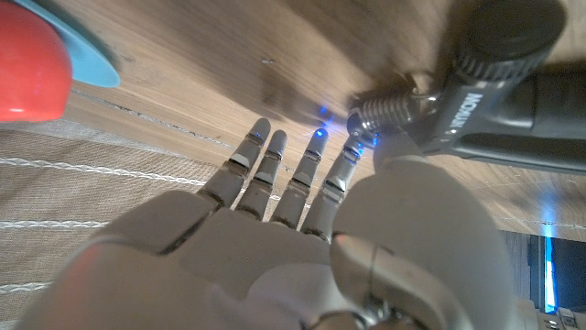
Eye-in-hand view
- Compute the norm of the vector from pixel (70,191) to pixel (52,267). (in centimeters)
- 13.4 cm
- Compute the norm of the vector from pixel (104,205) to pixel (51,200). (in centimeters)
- 7.8 cm
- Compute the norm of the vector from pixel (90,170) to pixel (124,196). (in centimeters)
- 7.6 cm
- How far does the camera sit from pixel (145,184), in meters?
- 0.473 m
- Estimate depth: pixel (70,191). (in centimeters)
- 41.1 cm
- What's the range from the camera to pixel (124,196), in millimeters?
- 452 mm
